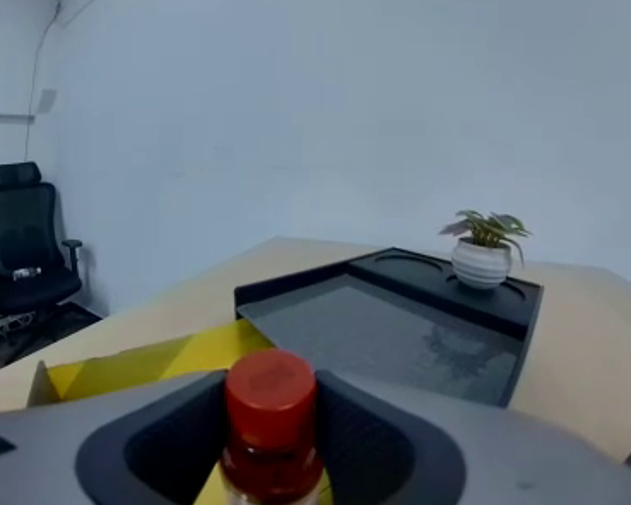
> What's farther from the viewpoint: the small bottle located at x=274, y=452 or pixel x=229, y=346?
pixel x=229, y=346
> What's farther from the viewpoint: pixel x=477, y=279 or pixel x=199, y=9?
pixel x=199, y=9
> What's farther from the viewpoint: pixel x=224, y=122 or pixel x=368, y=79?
pixel x=224, y=122
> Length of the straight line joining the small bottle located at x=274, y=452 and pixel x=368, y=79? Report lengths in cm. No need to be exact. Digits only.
83
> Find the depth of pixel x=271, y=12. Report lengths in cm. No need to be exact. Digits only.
66
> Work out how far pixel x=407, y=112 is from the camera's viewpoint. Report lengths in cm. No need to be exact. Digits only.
66
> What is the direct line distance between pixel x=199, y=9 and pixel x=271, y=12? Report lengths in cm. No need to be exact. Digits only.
34
